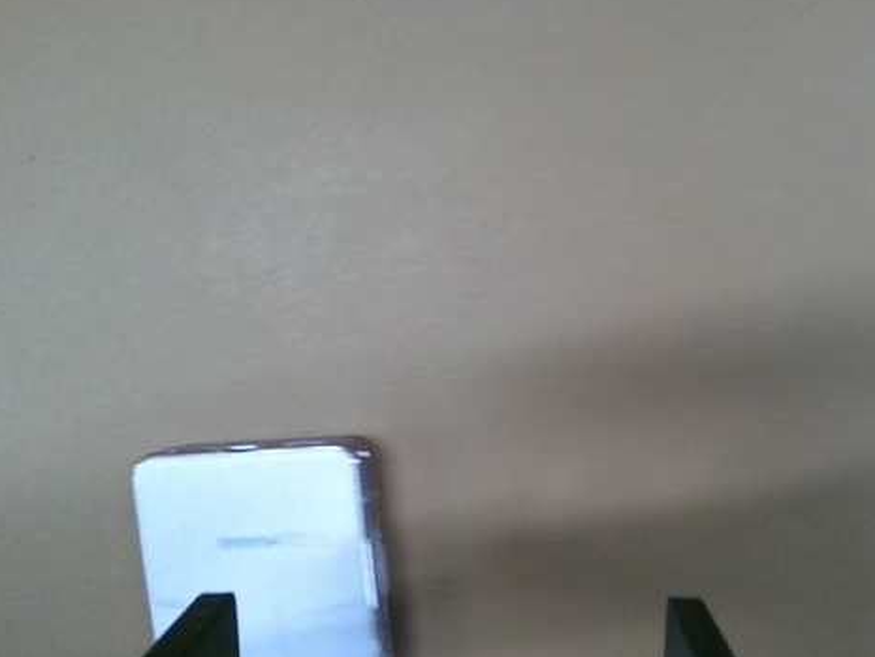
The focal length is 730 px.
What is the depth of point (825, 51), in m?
0.222
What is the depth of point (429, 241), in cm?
23.4
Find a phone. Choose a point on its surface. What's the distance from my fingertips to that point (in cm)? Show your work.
Where the fingertips would meet: pixel (459, 616), depth: about 16.4 cm
Phone: pixel (262, 522), depth: about 22.3 cm
Ahead = object depth - fingertip depth = 22.3 - 16.4 = 5.9 cm
Right of the fingertips: about -6.4 cm
Down from the fingertips: about -0.7 cm
Total distance = sqrt(ahead^2 + right^2 + down^2) = sqrt(5.9^2 + (-6.4)^2 + (-0.7)^2) = 8.7 cm
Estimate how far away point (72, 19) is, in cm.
23.5
